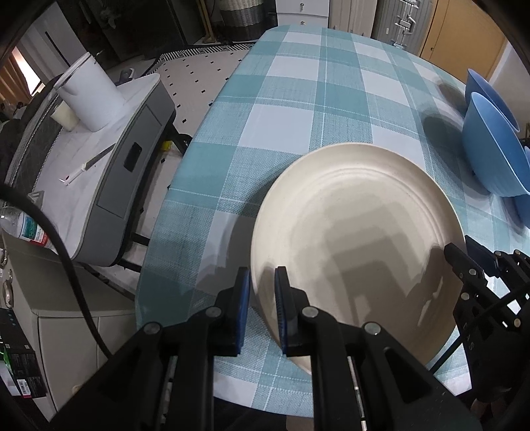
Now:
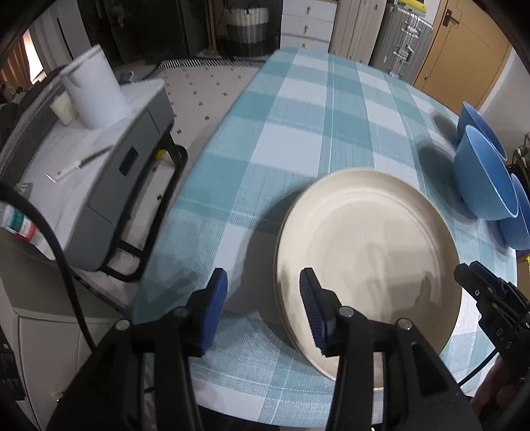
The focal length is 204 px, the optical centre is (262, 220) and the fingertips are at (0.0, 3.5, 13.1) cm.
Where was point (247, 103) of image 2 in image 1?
[235, 87]
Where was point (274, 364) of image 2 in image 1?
[265, 351]
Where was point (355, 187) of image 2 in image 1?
[347, 163]
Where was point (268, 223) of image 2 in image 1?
[255, 207]
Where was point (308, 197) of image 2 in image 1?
[287, 179]
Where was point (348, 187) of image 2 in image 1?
[339, 163]
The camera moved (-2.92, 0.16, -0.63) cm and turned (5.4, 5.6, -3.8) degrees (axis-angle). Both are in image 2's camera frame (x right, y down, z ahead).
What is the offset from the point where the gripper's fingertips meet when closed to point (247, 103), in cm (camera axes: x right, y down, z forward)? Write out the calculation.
Match in image 1: (235, 87)
Lens distortion: large, but it mostly cancels out here
With the camera's turn undone = (235, 87) rotated by (-5.4, -5.6, 3.8) degrees = (224, 109)
Disparity in x = 224 - 247 = -23 px
Pixels from centre = 224 - 262 = -38 px
Depth = (focal length × move right - pixels from centre × move ahead) / disparity = (204 × (-2.92) - (-38) × (-0.63)) / (-23) = (-595.68 - 23.94) / (-23) = -619.62 / (-23) = 26.9 cm
Right of the camera ≈ -2.3 cm
Down from the camera ≈ -17.3 cm
Offset = (right, down, depth) - fingertips = (-2.3, -17.3, 26.9) - (0.0, 3.5, 13.1) = (-2.3, -20.8, 13.8) cm
If I closed now, would that point be between the fingertips? no
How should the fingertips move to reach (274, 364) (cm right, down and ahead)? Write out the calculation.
Match in image 1: (265, 351)
Lens distortion: too large to triangulate
Depth ≈ 14.0 cm
Right of the camera ≈ 1.0 cm
Down from the camera ≈ 12.1 cm
Offset = (right, down, depth) - fingertips = (1.0, 12.1, 14.0) - (0.0, 3.5, 13.1) = (1.0, 8.6, 0.9) cm
If I closed now, would that point be between the fingertips? no
